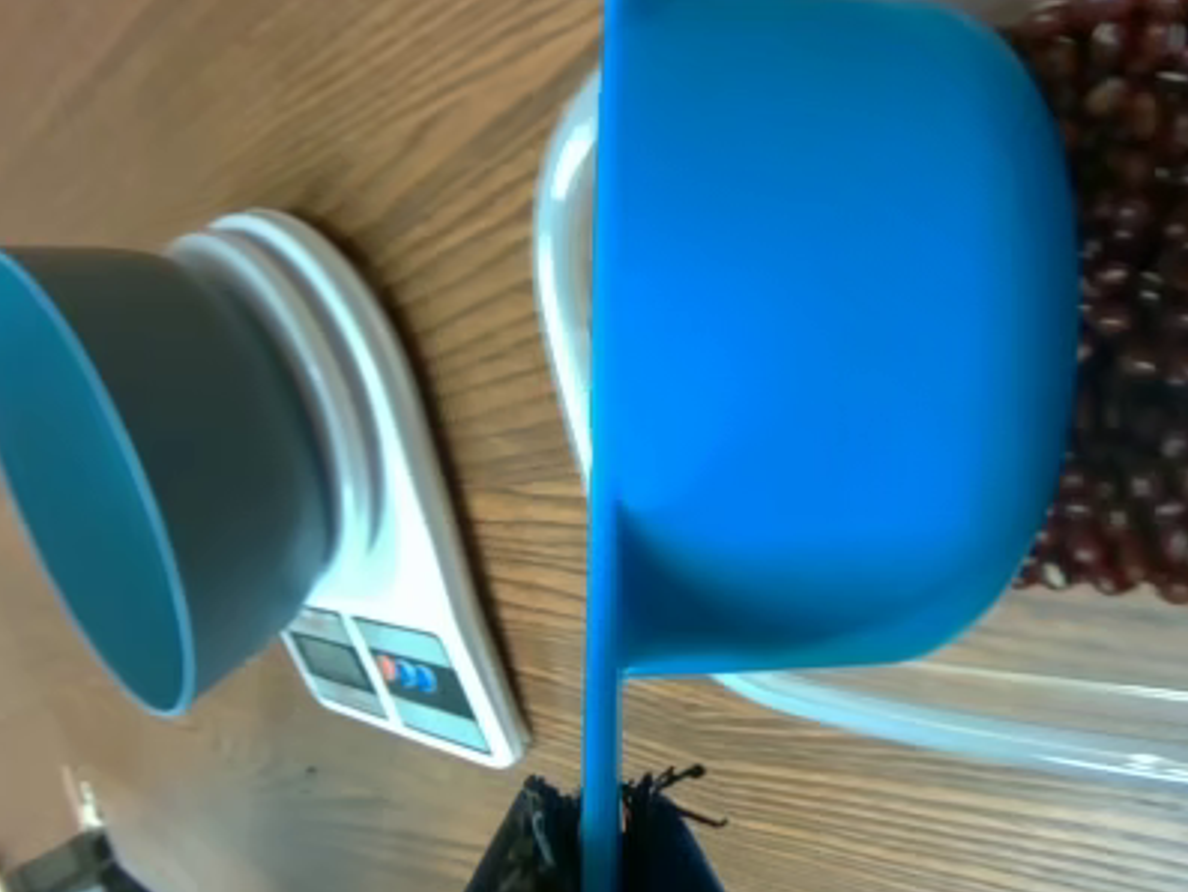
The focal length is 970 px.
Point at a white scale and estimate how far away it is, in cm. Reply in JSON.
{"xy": [384, 639], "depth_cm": 38.4}
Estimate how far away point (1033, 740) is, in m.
0.222
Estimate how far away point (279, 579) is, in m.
0.315
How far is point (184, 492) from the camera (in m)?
0.274
